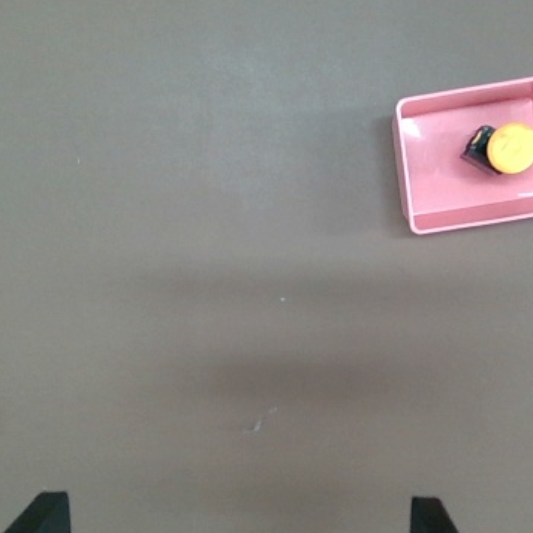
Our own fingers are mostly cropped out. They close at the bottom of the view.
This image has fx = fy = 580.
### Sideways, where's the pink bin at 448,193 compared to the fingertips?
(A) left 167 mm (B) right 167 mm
(B)

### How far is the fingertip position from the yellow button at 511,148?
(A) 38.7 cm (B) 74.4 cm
(A)

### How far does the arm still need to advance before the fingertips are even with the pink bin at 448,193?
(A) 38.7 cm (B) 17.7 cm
(A)

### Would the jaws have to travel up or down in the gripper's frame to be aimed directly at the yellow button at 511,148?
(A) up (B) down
(A)

